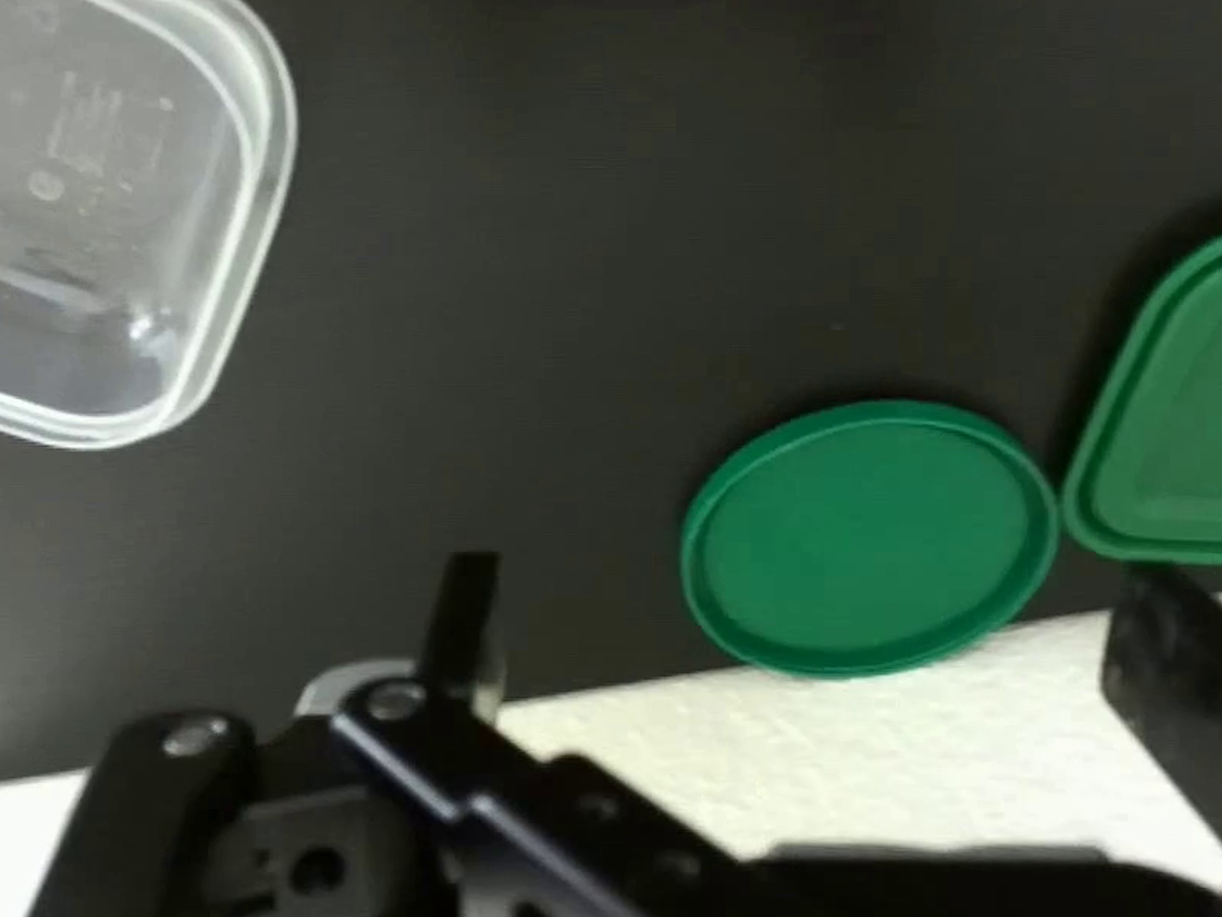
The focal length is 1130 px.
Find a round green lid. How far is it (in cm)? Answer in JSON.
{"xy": [868, 540], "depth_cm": 27.1}
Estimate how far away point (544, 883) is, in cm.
8.6
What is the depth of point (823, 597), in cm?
28.5
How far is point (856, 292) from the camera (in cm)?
22.7
